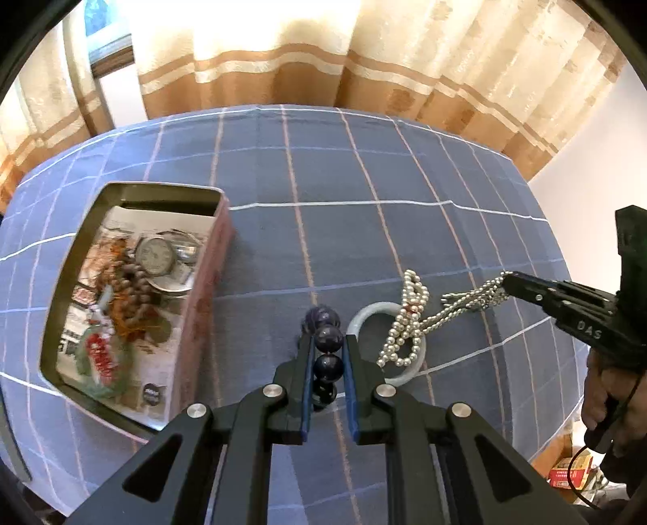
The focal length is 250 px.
Query: Which is closer to where the photo was taken from, the shiny metal tin near (x=218, y=226) or the dark beads near (x=328, y=337)?
Result: Looking at the shiny metal tin near (x=218, y=226) and the dark beads near (x=328, y=337), the camera sits closer to the dark beads.
Query: What's the depth to the soft matt cloth near (x=364, y=242)?
Result: Along the camera's viewing axis, the soft matt cloth near (x=364, y=242) is 10 inches out.
Query: Check if the surface at (x=142, y=360) is closer to camera than the surface at (x=466, y=286). (yes/no)
Result: yes
Query: I'm checking: the surface at (x=355, y=101) further than 33 inches from the camera? (yes/no)
Result: no
